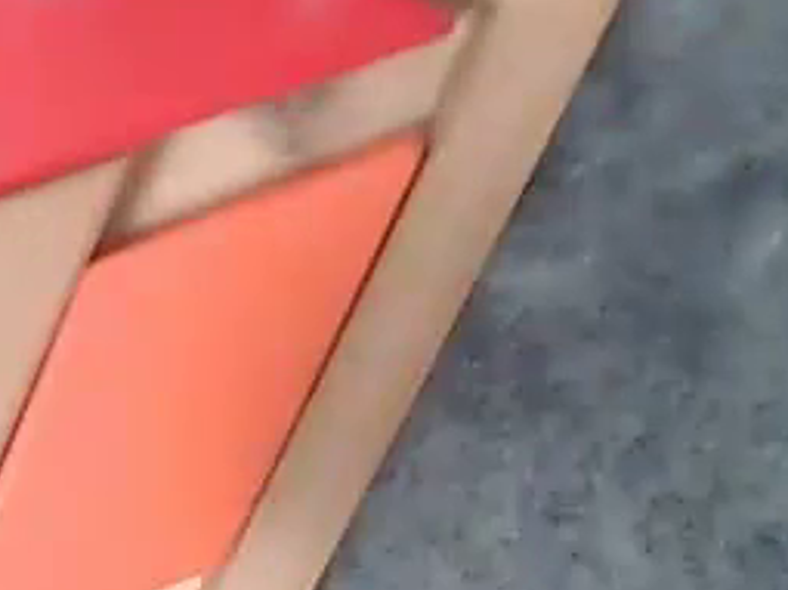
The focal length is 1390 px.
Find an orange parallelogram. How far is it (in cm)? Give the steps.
Location: (168, 396)
Edges: (51, 344), (284, 453)
Size in the image = sqrt((284 - 51)^2 + (453 - 344)^2) = 257 px
Physical size: about 2.6 cm
Depth = focal length * physical size / size in the image = 1390 * 2.6 / 257 = 14.1 cm
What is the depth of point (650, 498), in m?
0.15
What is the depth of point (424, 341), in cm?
14.0
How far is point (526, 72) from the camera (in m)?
0.13
